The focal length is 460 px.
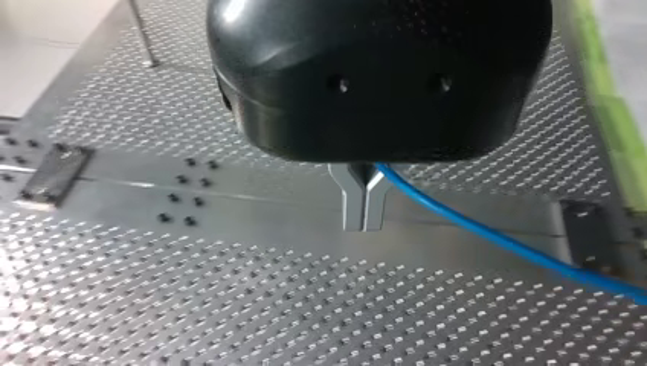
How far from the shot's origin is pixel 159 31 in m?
0.776

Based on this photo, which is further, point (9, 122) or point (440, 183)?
point (9, 122)

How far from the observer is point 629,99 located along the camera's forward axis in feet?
2.207

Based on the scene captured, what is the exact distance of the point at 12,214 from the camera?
0.532 m

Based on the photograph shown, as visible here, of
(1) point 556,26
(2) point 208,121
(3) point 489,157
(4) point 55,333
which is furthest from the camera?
(1) point 556,26

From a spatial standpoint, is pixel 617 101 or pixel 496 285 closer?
pixel 496 285

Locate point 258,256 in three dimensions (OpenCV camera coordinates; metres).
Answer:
(-0.076, 0.064, 0.501)

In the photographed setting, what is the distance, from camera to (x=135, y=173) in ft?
1.882

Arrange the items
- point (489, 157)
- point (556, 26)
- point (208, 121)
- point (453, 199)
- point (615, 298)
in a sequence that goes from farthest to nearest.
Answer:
point (556, 26)
point (208, 121)
point (489, 157)
point (453, 199)
point (615, 298)

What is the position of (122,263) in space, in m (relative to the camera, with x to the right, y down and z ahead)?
(-0.218, 0.069, 0.493)

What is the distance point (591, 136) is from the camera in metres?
0.623

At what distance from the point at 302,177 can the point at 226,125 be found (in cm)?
14.2

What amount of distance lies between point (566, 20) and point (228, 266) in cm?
71.8

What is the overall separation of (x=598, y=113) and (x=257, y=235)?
504mm

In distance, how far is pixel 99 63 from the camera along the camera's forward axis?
0.718m

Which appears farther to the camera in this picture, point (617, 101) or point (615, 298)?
point (617, 101)

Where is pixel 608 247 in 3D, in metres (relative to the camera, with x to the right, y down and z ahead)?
(0.305, 0.055, 0.508)

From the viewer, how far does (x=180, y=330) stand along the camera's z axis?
0.446m

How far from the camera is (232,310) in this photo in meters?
0.459

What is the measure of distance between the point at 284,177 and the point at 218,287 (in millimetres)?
162

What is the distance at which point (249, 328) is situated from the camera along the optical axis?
17.62 inches

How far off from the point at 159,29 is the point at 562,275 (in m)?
0.702

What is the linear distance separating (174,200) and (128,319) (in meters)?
0.148
